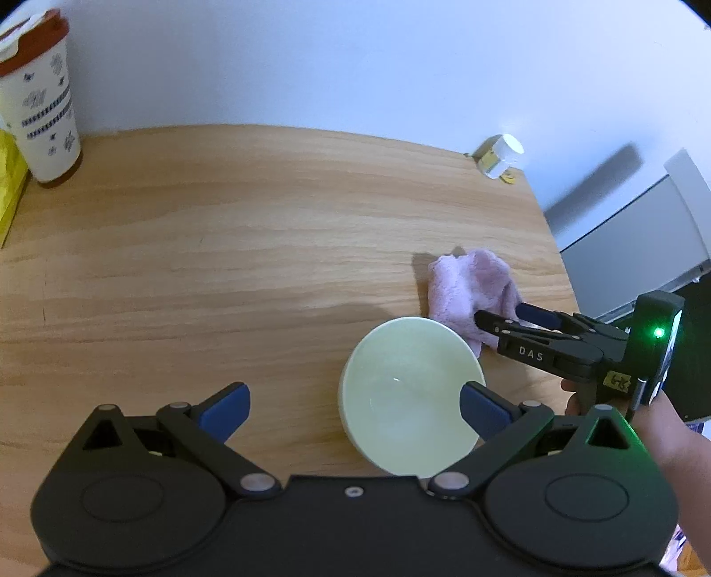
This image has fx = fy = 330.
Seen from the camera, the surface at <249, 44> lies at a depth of 23 centimetres.
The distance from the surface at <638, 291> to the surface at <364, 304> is 50 centimetres.
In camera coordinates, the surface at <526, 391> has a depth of 34 centimetres.
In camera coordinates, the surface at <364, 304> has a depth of 30 centimetres.
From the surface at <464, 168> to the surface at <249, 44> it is 33 centimetres.
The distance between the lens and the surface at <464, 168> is 44 centimetres.
